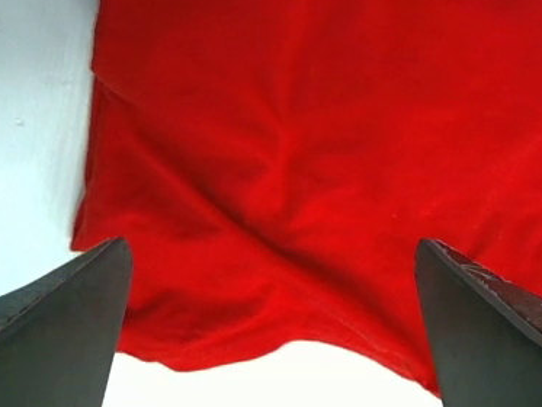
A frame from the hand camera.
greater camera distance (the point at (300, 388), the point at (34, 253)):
point at (300, 388)
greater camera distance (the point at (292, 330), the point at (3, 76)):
point at (292, 330)
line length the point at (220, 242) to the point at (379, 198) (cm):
7.7
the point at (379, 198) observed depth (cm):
26.3
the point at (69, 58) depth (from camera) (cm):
24.2
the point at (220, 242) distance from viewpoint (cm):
26.8
